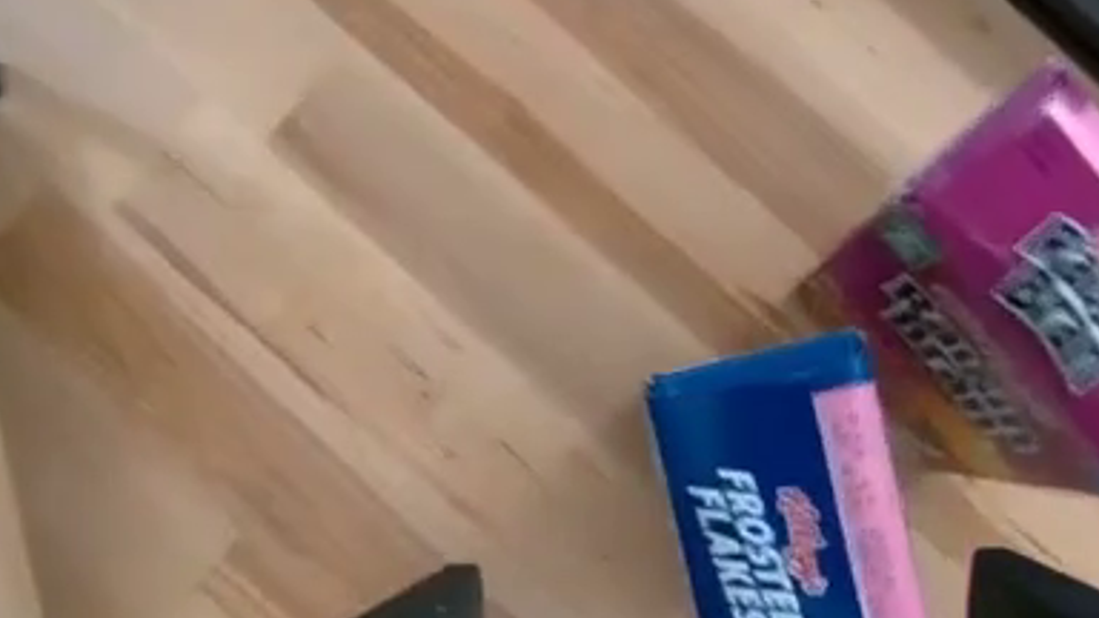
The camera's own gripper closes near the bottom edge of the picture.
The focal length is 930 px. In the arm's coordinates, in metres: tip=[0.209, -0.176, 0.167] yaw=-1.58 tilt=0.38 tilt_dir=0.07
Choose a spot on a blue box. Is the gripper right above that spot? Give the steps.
Blue box: pixel (799, 573)
Spot straight below the gripper: (717, 541)
Gap right in the picture ~ 0.015 m
Gap up in the picture ~ -0.006 m
Picture right, in the arm's axes = (cos(yaw), sin(yaw)) = (cos(-1.58), sin(-1.58)) = (-0.009, -1.000)
Picture up, in the arm's axes = (-sin(yaw), cos(yaw)) = (1.000, -0.009)
Move = gap right * picture right + gap up * picture up = 0.015 * (-0.009, -1.000) + (-0.006) * (1.000, -0.009) = (-0.006, -0.015) m
New position = tip + move = (0.209, -0.176) + (-0.006, -0.015) = (0.203, -0.191) m
Distance to move = sqrt((-0.006)**2 + (-0.015)**2) = 0.016 m
Lined up (within 0.02 m)? 0.016 < 0.02, so yes
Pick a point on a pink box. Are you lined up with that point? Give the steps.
Pink box: pixel (1057, 287)
Spot straight below the gripper: (717, 541)
Gap right in the picture ~ 0.060 m
Gap up in the picture ~ 0.045 m
Picture right, in the arm's axes = (cos(yaw), sin(yaw)) = (cos(-1.58), sin(-1.58)) = (-0.009, -1.000)
Picture up, in the arm's axes = (-sin(yaw), cos(yaw)) = (1.000, -0.009)
Move = gap right * picture right + gap up * picture up = 0.060 * (-0.009, -1.000) + 0.045 * (1.000, -0.009) = (0.044, -0.060) m
New position = tip + move = (0.209, -0.176) + (0.044, -0.060) = (0.253, -0.236) m
Distance to move = sqrt(0.044**2 + (-0.060)**2) = 0.074 m
Lined up (within 0.02 m)? 0.074 >= 0.02, so no
